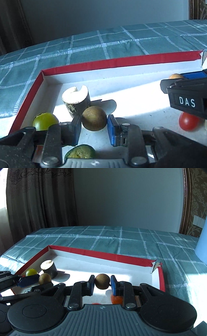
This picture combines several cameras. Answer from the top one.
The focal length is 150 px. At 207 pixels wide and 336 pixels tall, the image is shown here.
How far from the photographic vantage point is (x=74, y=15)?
1001 millimetres

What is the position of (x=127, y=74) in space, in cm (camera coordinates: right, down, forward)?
(4.2, -1.7, 26.2)

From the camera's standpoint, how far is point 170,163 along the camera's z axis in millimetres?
55

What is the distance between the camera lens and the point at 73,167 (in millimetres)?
56

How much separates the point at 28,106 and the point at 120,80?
0.16 meters

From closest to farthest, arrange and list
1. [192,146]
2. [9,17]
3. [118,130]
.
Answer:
[192,146] < [118,130] < [9,17]

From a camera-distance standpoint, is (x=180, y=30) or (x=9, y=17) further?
(x=9, y=17)

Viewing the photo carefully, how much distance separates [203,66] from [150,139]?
0.800ft

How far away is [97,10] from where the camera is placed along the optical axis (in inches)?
37.97

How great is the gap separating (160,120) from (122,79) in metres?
0.10

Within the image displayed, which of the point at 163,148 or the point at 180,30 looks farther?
the point at 180,30

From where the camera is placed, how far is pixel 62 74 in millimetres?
263

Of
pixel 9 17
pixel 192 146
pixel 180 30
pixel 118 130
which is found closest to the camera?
pixel 192 146

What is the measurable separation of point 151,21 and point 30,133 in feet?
3.49

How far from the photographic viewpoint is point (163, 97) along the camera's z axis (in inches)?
8.39

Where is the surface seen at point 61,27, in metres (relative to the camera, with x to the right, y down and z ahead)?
(-0.314, -0.434, 1.062)

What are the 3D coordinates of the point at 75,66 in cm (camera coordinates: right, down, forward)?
(-4.9, -3.0, 25.9)

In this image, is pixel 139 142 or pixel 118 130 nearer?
pixel 139 142

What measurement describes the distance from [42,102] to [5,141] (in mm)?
169

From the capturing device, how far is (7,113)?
22.3 cm

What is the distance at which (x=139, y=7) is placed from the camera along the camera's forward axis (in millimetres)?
912

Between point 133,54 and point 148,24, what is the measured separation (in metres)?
0.26

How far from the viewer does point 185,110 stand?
4.56 inches
